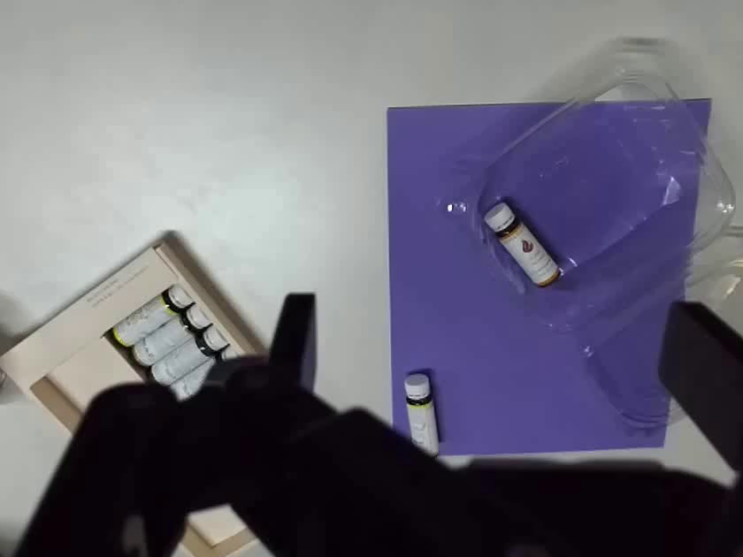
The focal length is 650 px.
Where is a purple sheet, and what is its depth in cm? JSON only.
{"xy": [412, 299], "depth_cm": 57.1}
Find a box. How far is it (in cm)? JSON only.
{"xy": [107, 299], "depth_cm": 54.0}
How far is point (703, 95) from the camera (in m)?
0.522
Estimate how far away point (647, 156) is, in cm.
53.5
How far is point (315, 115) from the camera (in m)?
0.520
